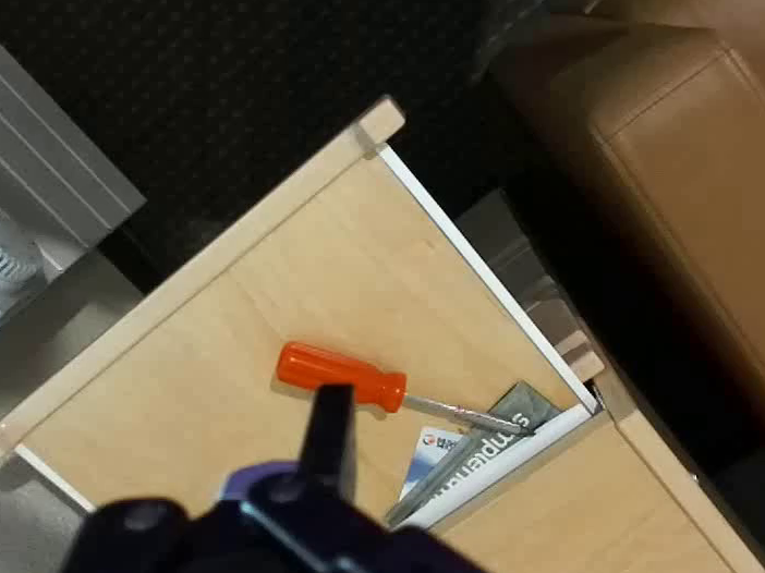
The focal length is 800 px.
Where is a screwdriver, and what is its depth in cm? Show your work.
Location: (314, 367)
Edges: (278, 358), (527, 431)
Span in pixels = √((527 − 278)² + (431 − 358)²) = 259 px
Physical span ≈ 18.5 cm
Distance = focal length × physical span ÷ span in pixels = 800 × 18.5 ÷ 259 = 57.1 cm
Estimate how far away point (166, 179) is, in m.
1.234
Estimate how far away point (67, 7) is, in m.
1.133
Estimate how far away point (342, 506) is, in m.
0.111
